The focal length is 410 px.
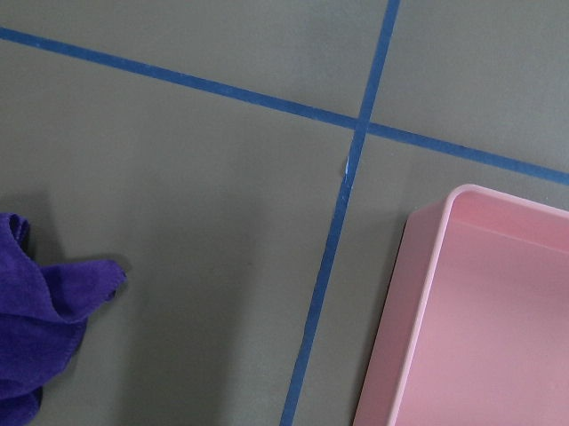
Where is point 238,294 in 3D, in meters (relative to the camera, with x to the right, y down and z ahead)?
(-0.040, 0.071, 0.350)

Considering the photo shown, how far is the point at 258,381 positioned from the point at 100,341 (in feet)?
0.451

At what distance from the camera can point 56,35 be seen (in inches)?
14.03

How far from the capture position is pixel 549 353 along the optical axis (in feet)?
1.128

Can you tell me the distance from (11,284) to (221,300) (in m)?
0.164

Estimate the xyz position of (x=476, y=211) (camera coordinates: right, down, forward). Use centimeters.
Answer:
(14.0, 0.0, 30.2)

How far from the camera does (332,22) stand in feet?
1.178

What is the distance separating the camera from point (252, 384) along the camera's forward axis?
34.8 centimetres

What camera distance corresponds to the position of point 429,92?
358 millimetres

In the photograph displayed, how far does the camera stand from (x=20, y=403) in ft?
1.119

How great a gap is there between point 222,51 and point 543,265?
1.087 feet

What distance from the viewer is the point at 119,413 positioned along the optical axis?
1.136 ft

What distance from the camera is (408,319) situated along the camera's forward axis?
26.2 cm

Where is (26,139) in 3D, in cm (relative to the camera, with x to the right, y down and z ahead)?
(-22.3, -6.2, 35.3)

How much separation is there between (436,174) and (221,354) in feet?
0.786

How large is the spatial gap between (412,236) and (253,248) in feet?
0.429

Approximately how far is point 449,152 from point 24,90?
0.371 meters

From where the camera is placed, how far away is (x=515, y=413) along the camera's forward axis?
341 mm
